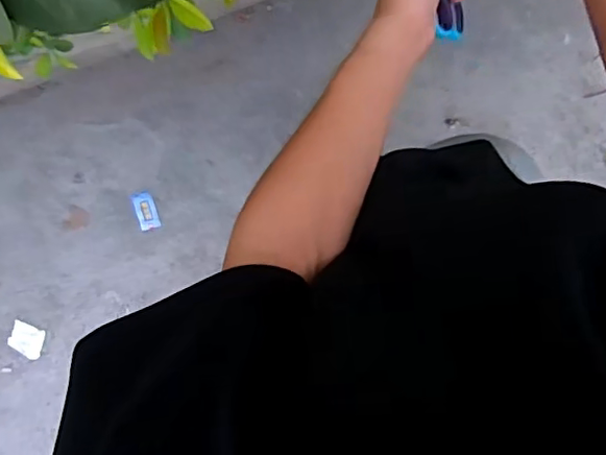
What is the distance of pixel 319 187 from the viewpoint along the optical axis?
0.455 meters

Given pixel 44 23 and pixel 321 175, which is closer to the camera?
pixel 44 23

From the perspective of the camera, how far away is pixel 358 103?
0.478 meters

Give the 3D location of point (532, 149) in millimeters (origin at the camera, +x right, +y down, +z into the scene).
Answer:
(537, -183, 1496)

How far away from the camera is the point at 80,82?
4.760 feet

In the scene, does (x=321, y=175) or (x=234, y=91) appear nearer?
(x=321, y=175)

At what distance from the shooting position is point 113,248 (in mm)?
1594

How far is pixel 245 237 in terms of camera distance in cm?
43.9

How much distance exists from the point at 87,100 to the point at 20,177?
0.295 m

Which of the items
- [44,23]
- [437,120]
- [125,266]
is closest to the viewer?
[44,23]

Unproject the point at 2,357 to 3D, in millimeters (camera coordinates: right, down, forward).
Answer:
(-872, 374, 1614)

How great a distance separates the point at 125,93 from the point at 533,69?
97.1 centimetres

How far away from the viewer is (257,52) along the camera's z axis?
150.7 cm

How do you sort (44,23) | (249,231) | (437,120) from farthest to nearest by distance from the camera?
(437,120) → (249,231) → (44,23)

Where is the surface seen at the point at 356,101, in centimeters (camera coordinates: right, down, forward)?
(3.9, -9.8, 47.6)

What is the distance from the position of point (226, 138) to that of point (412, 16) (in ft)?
3.599

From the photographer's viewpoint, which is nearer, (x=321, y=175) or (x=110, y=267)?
(x=321, y=175)

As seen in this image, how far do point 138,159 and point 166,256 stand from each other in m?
0.271

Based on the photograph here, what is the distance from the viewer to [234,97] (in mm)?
1526

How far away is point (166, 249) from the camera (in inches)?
62.25

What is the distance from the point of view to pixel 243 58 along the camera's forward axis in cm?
150.5

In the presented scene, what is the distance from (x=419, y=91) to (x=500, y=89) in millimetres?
182

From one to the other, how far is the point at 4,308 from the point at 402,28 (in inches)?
56.62
